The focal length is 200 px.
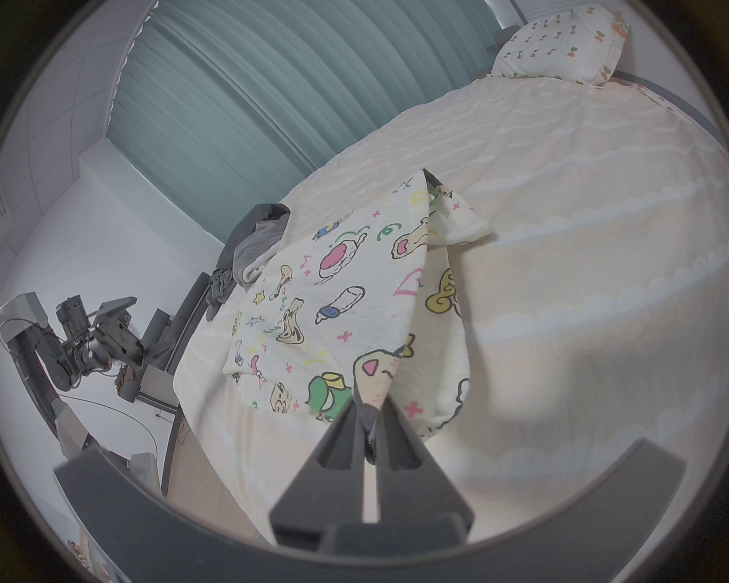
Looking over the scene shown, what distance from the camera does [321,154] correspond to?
1309mm

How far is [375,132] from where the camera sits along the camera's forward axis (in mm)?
883

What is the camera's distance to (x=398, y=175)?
1.043 feet

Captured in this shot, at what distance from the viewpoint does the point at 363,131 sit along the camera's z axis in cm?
115.3

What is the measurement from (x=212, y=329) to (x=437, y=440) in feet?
2.291

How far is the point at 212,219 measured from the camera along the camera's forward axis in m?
1.844

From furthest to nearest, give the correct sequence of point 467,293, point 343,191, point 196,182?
1. point 196,182
2. point 343,191
3. point 467,293

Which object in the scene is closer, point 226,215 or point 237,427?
point 237,427

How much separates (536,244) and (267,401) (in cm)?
27.2

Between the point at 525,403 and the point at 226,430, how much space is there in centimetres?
33.4

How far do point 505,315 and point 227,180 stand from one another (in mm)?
2211

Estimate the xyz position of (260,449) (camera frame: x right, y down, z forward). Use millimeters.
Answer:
(-106, 161, 154)

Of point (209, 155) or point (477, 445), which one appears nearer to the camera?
point (477, 445)

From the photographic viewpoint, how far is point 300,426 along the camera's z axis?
14.7 centimetres

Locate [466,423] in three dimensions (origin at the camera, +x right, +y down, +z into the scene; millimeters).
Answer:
(55, 70, 86)

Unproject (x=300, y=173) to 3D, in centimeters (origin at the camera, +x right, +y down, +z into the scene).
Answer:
(-52.0, -97.7, 142.5)

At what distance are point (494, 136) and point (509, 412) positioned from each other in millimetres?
356

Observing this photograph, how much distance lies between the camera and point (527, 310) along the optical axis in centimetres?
10.0

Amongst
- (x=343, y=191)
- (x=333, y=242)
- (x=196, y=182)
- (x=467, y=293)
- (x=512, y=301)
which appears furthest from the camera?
(x=196, y=182)

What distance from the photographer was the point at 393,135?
58.6 centimetres

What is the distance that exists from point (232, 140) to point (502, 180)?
195.0 cm

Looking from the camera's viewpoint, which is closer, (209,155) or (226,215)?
(209,155)

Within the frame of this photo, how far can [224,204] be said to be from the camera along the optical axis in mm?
1674
